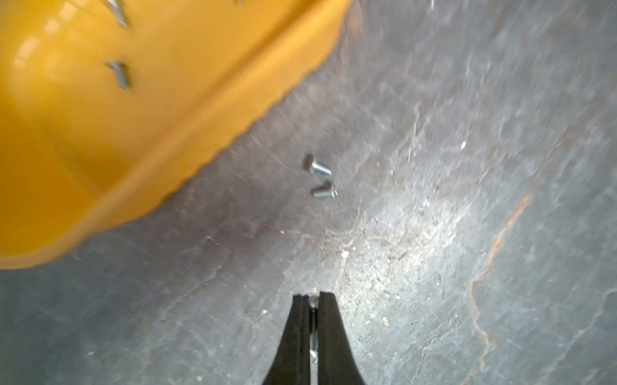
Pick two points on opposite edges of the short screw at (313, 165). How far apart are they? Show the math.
True size ≈ 1.8 cm
Opposite edges: (304, 159), (326, 174)
Size in pixels = √((326 − 304)² + (174 − 159)²) = 27 px
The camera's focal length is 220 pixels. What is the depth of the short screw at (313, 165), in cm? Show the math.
Depth = focal length × true size ÷ size in pixels = 220 × 1.8 ÷ 27 = 14.7 cm
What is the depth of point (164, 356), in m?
0.162
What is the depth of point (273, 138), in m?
0.154
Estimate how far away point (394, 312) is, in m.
0.156
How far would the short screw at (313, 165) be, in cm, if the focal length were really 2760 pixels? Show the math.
Depth = focal length × true size ÷ size in pixels = 2760 × 1.8 ÷ 27 = 184.0 cm
